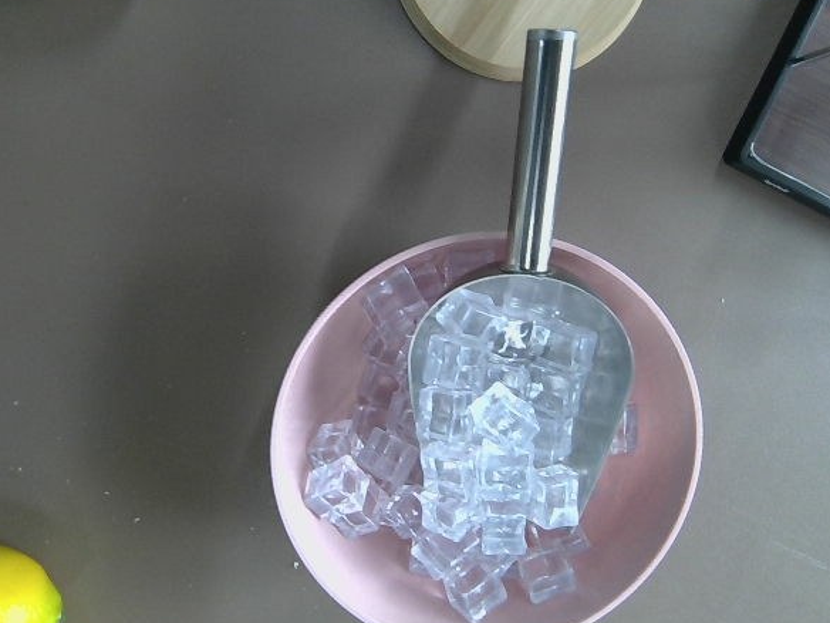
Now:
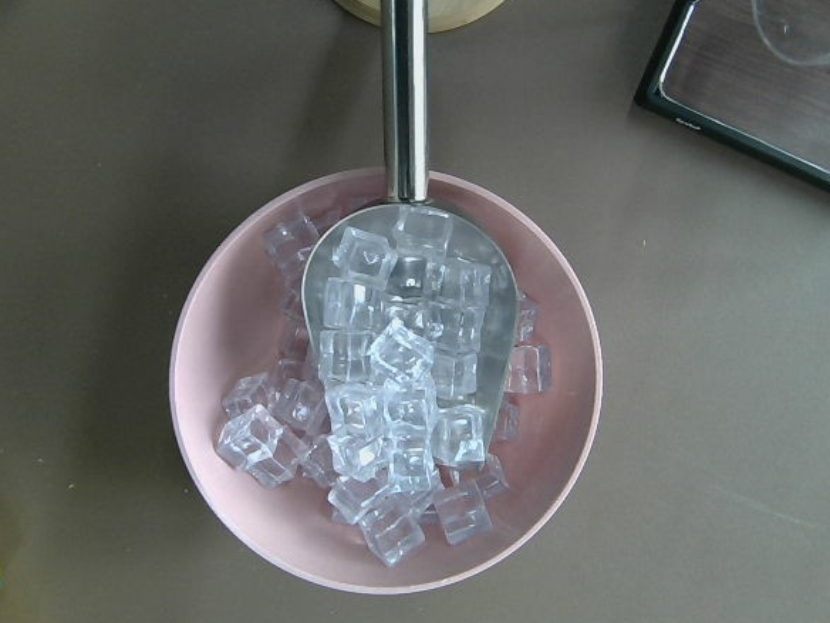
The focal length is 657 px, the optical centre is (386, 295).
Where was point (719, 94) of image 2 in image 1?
[807, 157]
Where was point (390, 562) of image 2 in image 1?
[474, 619]
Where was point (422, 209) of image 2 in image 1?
[541, 278]
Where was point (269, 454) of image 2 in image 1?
[358, 507]
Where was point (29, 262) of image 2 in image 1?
[107, 293]
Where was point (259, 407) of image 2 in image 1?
[348, 458]
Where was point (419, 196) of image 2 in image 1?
[542, 267]
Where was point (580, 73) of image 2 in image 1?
[670, 128]
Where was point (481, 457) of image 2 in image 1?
[574, 521]
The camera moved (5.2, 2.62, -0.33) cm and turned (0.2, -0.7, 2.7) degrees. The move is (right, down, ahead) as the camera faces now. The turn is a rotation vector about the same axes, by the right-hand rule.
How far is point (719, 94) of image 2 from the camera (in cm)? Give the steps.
Same point in image 1: (807, 157)
Lens distortion: small
Without the rotation = (807, 157) rotated by (-0.2, 0.7, -2.7) degrees = (811, 138)
Parallax in x = 811 - 719 = 92 px
Pixels from centre = 811 - 386 = 425 px
Depth = (focal length × move right - pixels from centre × move ahead) / parallax = (657 × 5.2 - 425 × (-0.33)) / 92 = (3416.4 - (-140.25)) / 92 = 3556.65 / 92 = 38.7 cm
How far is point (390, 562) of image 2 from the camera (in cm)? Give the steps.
Same point in image 1: (474, 619)
Lens distortion: small
Without the rotation = (474, 619) rotated by (-0.2, 0.7, -2.7) degrees = (498, 618)
Parallax in x = 498 - 390 = 108 px
Pixels from centre = 498 - 386 = 112 px
Depth = (focal length × move right - pixels from centre × move ahead) / parallax = (657 × 5.2 - 112 × (-0.33)) / 108 = (3416.4 - (-36.96)) / 108 = 3453.36 / 108 = 32.0 cm
